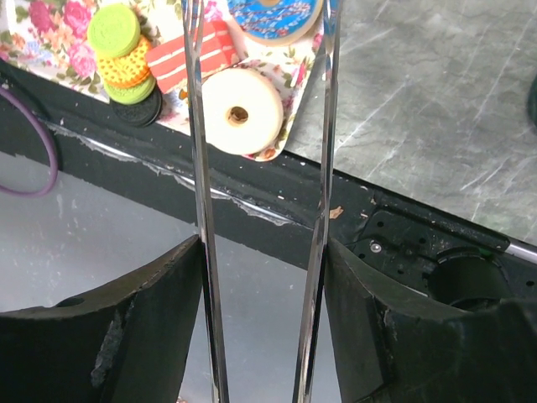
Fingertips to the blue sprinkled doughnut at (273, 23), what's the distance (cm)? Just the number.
15.5

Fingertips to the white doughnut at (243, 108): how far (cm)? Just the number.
14.7

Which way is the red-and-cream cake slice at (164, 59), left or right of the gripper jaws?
left

